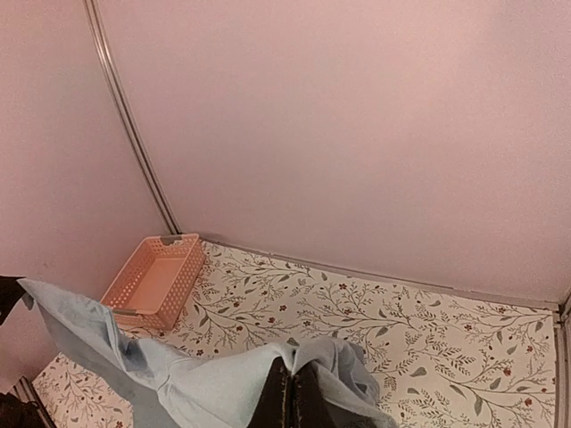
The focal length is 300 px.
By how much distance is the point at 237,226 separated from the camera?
2.824 feet

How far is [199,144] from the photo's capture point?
0.748 meters

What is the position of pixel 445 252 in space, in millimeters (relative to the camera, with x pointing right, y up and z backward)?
(328, -84, -569)

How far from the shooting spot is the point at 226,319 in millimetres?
667

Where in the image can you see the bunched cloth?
(196,388)

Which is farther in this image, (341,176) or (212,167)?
(212,167)

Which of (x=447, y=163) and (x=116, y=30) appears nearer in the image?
(x=447, y=163)

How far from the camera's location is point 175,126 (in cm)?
75.5

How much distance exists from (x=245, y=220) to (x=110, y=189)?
437 millimetres

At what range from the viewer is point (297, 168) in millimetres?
642

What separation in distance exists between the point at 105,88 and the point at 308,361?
956 mm

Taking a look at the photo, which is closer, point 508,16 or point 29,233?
point 508,16

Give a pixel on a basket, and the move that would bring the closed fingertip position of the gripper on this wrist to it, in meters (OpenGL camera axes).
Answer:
(156, 278), offset (-0.388, -0.144, -0.738)

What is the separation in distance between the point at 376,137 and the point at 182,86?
470 millimetres

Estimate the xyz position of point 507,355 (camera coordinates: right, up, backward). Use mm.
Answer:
(415, -270, -425)

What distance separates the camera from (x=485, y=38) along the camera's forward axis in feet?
1.075

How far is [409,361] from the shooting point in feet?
1.595

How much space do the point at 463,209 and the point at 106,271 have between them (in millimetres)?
968

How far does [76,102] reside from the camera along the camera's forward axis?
67.3 centimetres
